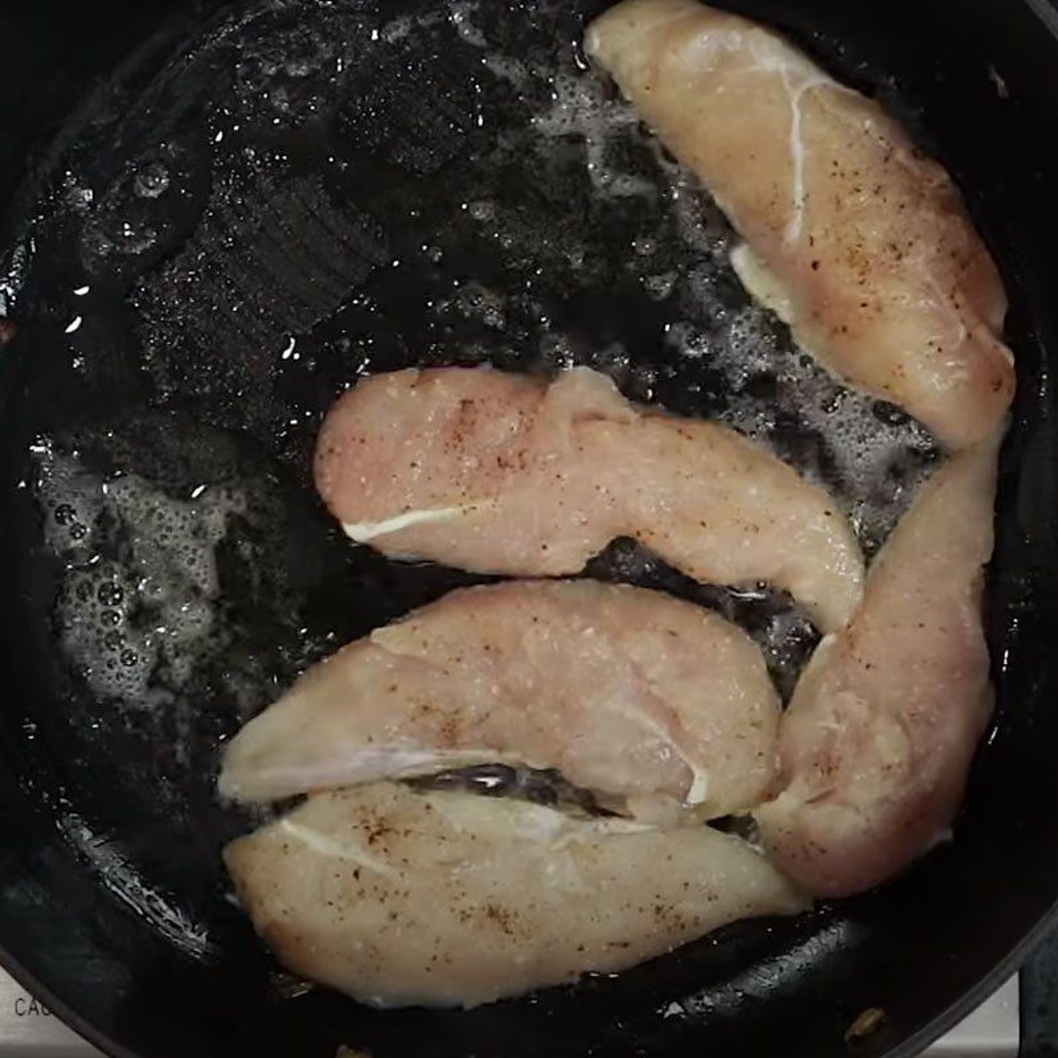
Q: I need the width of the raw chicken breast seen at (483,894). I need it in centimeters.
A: 5.1 centimeters.
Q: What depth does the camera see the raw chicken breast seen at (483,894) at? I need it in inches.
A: 23.0 inches.
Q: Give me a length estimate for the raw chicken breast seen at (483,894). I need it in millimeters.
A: 140 millimeters.
